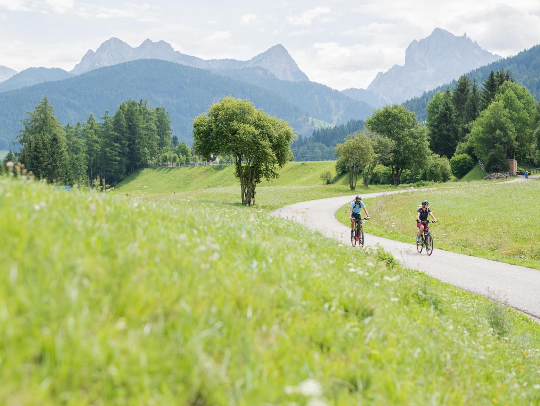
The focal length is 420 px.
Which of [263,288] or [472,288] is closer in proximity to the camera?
[263,288]

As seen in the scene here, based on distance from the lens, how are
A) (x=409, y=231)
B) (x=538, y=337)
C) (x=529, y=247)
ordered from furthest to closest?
1. (x=409, y=231)
2. (x=529, y=247)
3. (x=538, y=337)

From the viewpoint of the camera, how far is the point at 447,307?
9.23 metres

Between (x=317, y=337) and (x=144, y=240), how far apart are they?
2.02 meters

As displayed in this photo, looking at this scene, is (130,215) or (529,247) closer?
(130,215)

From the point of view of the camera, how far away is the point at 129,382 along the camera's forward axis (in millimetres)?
2532

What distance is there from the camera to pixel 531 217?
2832 centimetres

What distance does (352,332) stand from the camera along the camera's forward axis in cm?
425

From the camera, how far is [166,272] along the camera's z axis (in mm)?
3821

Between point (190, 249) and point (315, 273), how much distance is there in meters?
1.65

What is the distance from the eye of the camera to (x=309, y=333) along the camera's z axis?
3.89 meters

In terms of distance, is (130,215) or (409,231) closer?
(130,215)

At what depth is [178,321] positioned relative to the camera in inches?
125

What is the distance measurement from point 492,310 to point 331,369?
26.3 ft

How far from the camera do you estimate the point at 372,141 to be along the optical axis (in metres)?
76.8

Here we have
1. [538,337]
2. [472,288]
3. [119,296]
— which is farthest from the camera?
[472,288]

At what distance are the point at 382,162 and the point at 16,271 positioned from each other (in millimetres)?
81290

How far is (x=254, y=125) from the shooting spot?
39.2 m

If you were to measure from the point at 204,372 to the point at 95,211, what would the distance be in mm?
2876

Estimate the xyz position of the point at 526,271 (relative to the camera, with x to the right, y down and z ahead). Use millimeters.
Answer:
(10216, 2711, 17082)

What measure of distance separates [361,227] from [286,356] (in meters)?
17.3

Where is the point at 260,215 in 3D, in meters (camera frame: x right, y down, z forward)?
(-0.30, 0.38, 13.41)

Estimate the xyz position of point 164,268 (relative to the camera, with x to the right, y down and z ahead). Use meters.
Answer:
(-0.99, 0.62, 3.92)
